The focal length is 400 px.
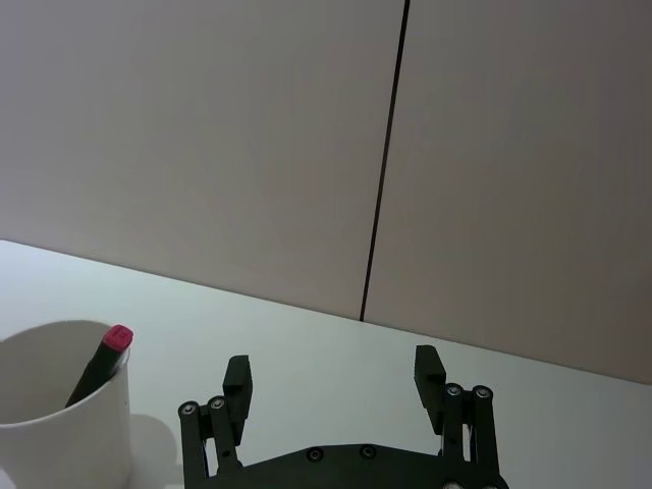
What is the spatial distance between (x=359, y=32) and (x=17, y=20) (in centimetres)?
35.6

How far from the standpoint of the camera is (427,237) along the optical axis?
40.1 centimetres

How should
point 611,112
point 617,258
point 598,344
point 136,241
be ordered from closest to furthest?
point 611,112, point 617,258, point 598,344, point 136,241

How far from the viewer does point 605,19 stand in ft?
0.933

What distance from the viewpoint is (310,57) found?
1.161 ft

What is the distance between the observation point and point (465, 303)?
1.386 feet

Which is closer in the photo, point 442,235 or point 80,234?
point 442,235

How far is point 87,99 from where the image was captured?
431 mm

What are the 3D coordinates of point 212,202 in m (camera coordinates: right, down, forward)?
(-0.124, -0.048, 0.449)

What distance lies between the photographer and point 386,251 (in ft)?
1.377

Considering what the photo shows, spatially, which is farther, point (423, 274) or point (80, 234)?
point (80, 234)

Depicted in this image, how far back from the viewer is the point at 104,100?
42.6cm

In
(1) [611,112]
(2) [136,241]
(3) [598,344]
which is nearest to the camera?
(1) [611,112]

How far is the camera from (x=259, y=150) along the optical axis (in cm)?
40.6

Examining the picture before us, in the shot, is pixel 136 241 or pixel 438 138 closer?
pixel 438 138

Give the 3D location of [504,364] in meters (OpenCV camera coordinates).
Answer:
(0.192, 0.126, 0.421)

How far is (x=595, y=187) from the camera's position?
1.102 ft

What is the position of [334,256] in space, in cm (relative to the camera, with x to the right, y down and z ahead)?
(1.3, 1.2, 43.9)

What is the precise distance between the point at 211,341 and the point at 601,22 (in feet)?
1.417

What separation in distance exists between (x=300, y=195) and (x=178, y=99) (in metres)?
0.156

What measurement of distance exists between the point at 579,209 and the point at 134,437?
0.418m

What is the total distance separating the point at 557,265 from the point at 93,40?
0.505 m

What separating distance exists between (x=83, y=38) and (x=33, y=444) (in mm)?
377
